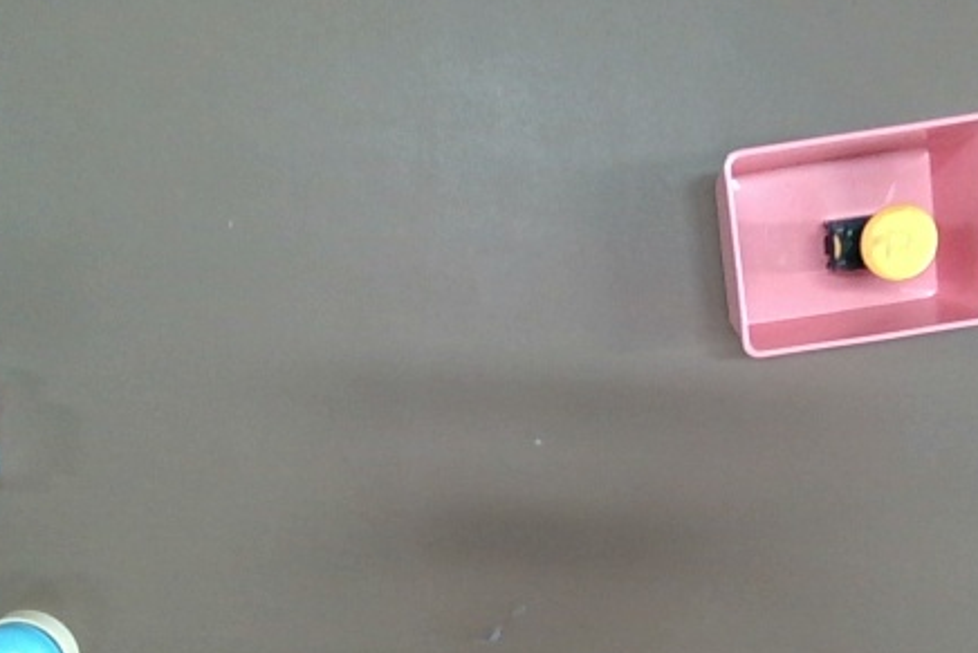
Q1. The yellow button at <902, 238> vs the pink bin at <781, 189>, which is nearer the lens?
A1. The yellow button.

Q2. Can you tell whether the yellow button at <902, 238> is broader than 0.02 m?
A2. Yes.

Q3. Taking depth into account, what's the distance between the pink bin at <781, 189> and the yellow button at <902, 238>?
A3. 3.8 in.

